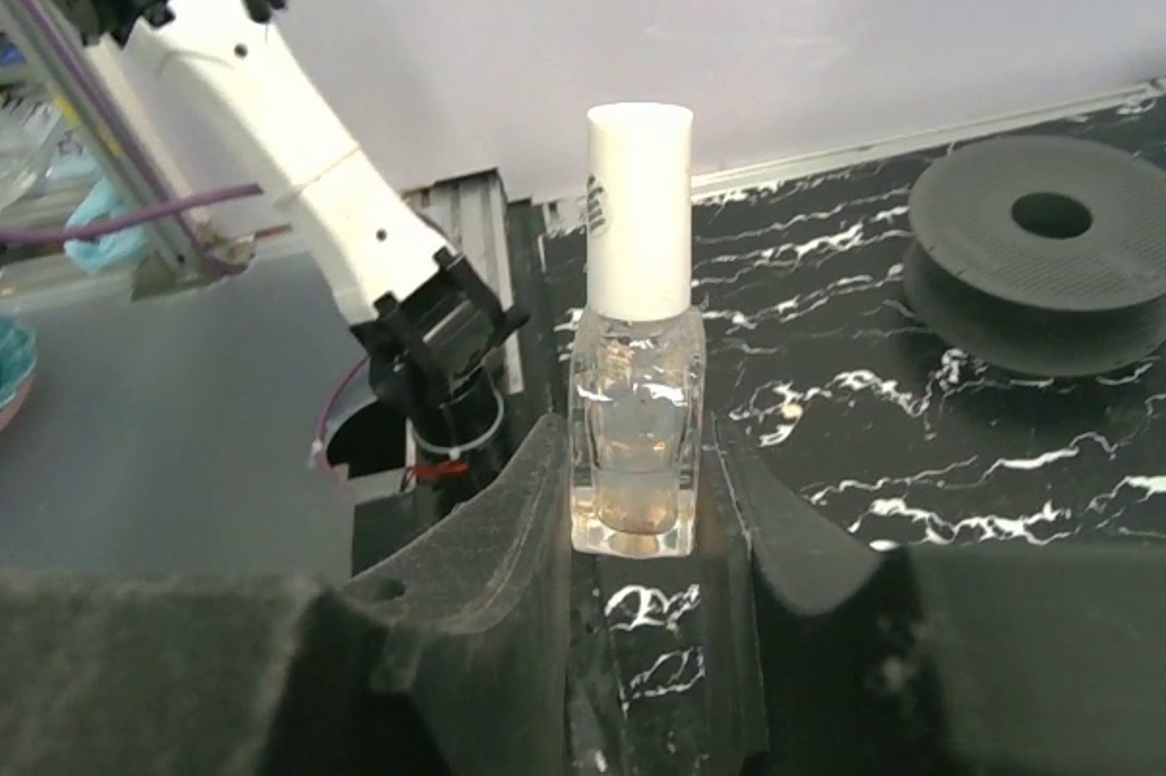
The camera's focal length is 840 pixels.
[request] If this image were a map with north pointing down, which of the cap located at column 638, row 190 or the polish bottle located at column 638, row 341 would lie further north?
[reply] the polish bottle
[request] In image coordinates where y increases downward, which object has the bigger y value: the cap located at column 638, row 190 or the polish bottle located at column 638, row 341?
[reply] the polish bottle
